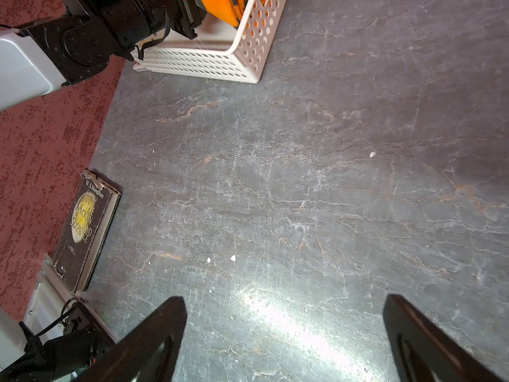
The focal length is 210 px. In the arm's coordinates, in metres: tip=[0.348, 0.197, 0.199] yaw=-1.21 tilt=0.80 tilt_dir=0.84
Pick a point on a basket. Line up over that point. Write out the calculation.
Basket: at (226, 53)
Where the gripper would land: (348, 268)
Error right in the image ≈ -0.129 m
Error up in the image ≈ 0.258 m
Image right, in the arm's axes = (cos(yaw), sin(yaw)) = (cos(-1.21), sin(-1.21)) = (0.353, -0.936)
Image up, in the arm's axes = (-sin(yaw), cos(yaw)) = (0.936, 0.353)
Move = error right × image right + error up × image up = -0.129 × (0.353, -0.936) + 0.258 × (0.936, 0.353) = (0.196, 0.212) m
New position = tip + move = (0.348, 0.197) + (0.196, 0.212) = (0.544, 0.409) m
Distance to move = √(0.196² + 0.212²) = 0.289 m
Lined up before the move (within 0.02 m)? 0.289 ≥ 0.02, so no
